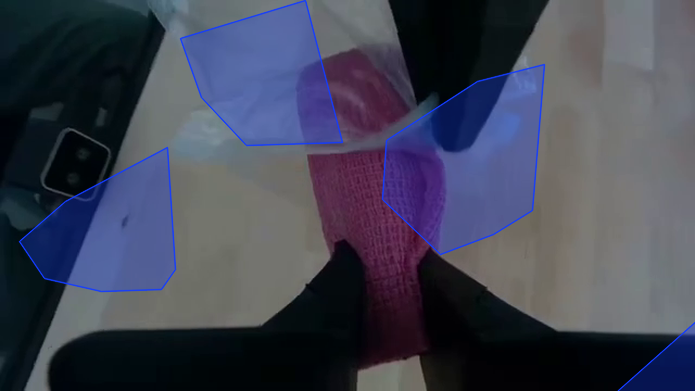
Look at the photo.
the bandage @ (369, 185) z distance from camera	98 millimeters
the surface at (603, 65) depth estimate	304 millimeters
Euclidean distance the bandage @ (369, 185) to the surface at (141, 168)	245 millimeters
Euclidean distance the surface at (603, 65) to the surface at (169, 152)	373 millimeters
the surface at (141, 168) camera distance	274 millimeters
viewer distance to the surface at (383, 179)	98 millimeters
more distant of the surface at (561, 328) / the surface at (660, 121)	the surface at (660, 121)
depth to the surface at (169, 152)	277 millimeters
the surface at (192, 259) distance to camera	258 millimeters
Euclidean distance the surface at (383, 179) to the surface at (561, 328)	232 millimeters
